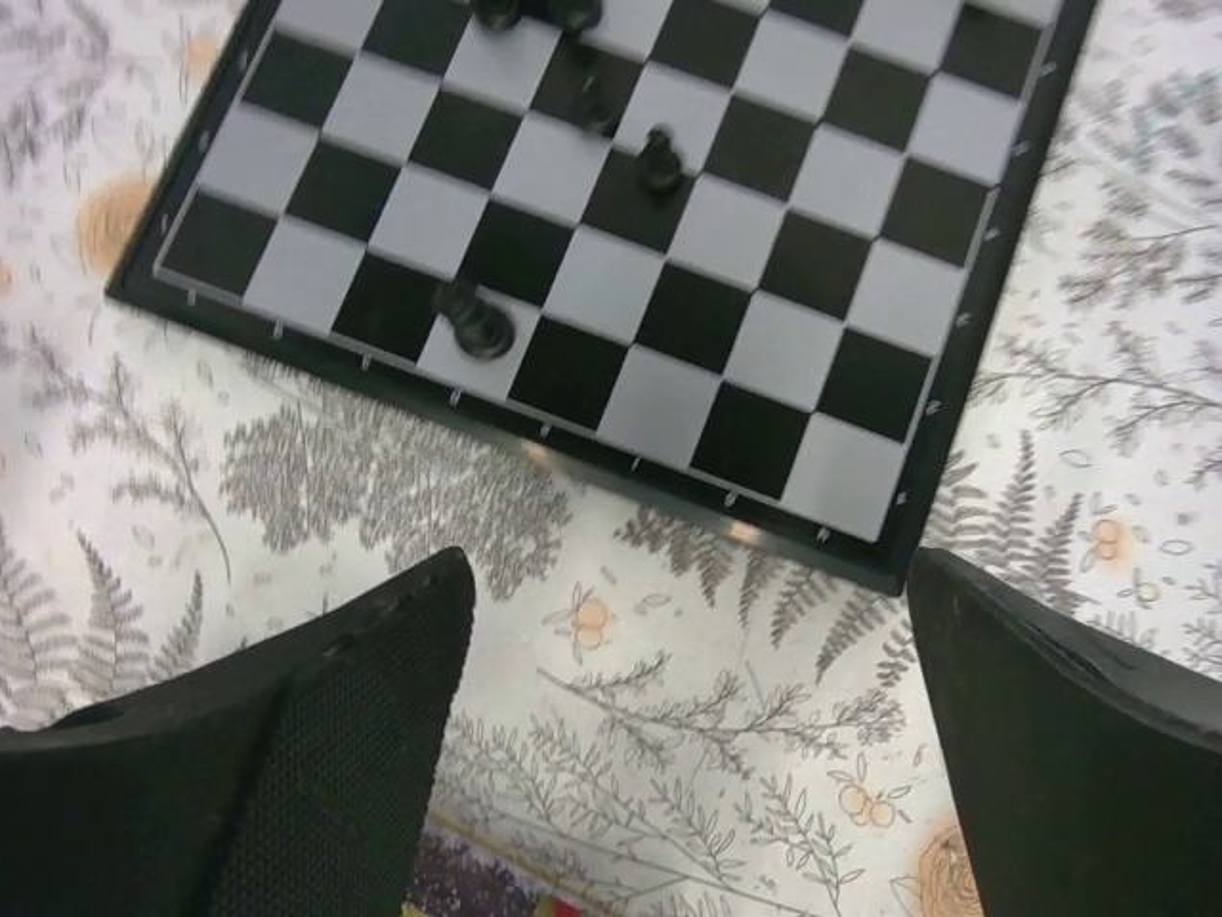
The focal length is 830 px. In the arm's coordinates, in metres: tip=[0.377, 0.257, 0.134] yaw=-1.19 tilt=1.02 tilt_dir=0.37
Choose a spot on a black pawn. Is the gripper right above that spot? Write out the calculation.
Black pawn: pixel (484, 325)
Going straight down, the gripper lands at: (695, 578)
Gap right in the image ~ -0.067 m
Gap up in the image ~ 0.082 m
Image right, in the arm's axes = (cos(yaw), sin(yaw)) = (cos(-1.19), sin(-1.19)) = (0.372, -0.928)
Image up, in the arm's axes = (-sin(yaw), cos(yaw)) = (0.928, 0.372)
Move = gap right * image right + gap up * image up = -0.067 * (0.372, -0.928) + 0.082 * (0.928, 0.372) = (0.051, 0.093) m
New position = tip + move = (0.377, 0.257) + (0.051, 0.093) = (0.428, 0.350) m
Distance to move = sqrt(0.051**2 + 0.093**2) = 0.106 m
Lined up (within 0.02 m)? 0.106 >= 0.02, so no
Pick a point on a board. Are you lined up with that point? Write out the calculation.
Board: pixel (737, 367)
Going straight down, the gripper lands at: (695, 578)
Gap right in the image ~ 0.015 m
Gap up in the image ~ 0.069 m
Image right, in the arm's axes = (cos(yaw), sin(yaw)) = (cos(-1.19), sin(-1.19)) = (0.372, -0.928)
Image up, in the arm's axes = (-sin(yaw), cos(yaw)) = (0.928, 0.372)
Move = gap right * image right + gap up * image up = 0.015 * (0.372, -0.928) + 0.069 * (0.928, 0.372) = (0.070, 0.012) m
New position = tip + move = (0.377, 0.257) + (0.070, 0.012) = (0.447, 0.269) m
Distance to move = sqrt(0.070**2 + 0.012**2) = 0.071 m
Lined up (within 0.02 m)? 0.071 >= 0.02, so no
